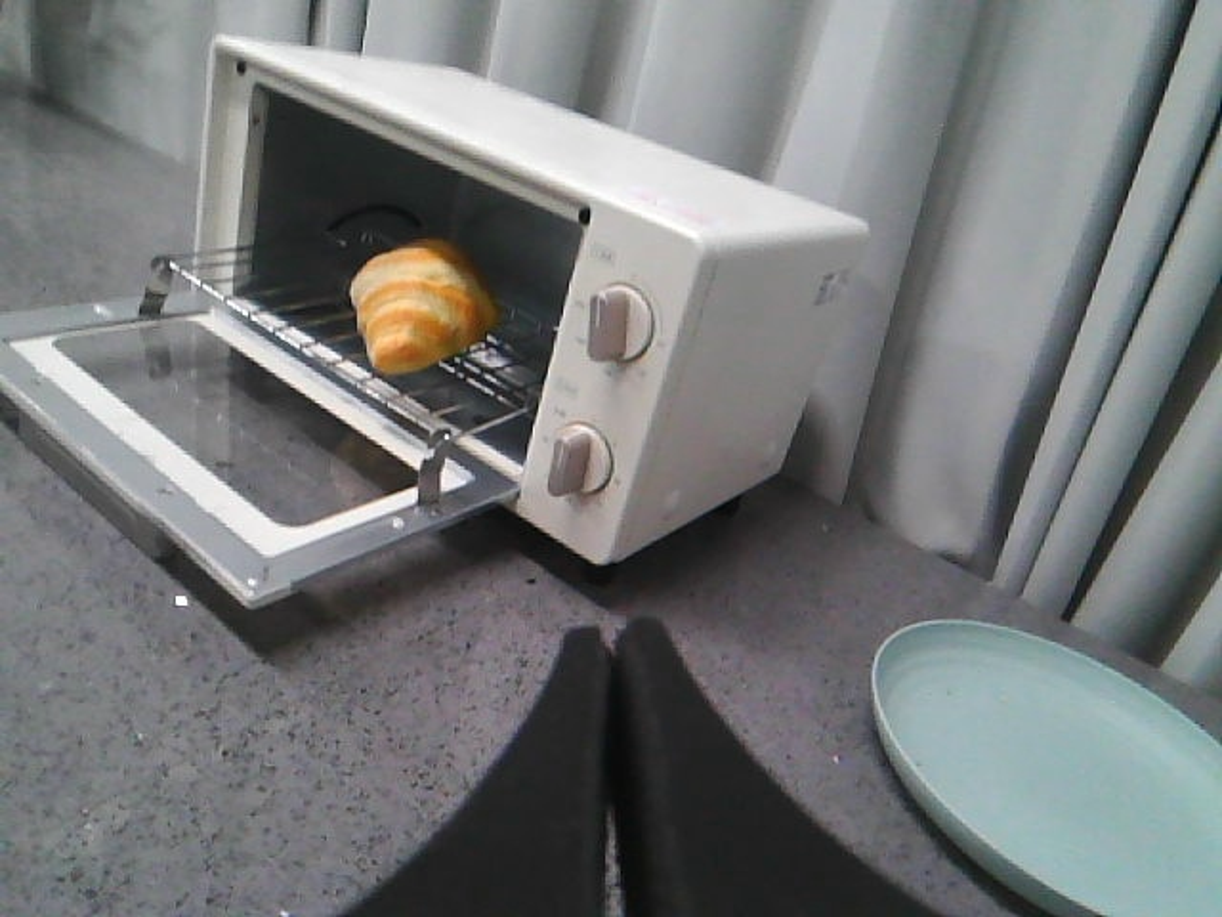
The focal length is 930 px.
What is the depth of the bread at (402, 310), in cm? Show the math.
Physical size ≈ 7.2 cm
Opposite edges: (358, 326), (480, 283)
Size in pixels = √((480 − 358)² + (326 − 283)²) = 129 px
Distance from the camera = focal length × physical size ÷ size in pixels = 930 × 7.2 ÷ 129 = 51.9 cm
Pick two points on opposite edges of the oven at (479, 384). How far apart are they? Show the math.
Physical size ≈ 38.8 cm
Opposite edges: (153, 263), (751, 486)
Size in pixels = √((751 − 153)² + (486 − 263)²) = 638 px
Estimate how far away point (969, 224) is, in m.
0.637
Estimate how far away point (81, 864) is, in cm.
29.3
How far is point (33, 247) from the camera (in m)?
0.709
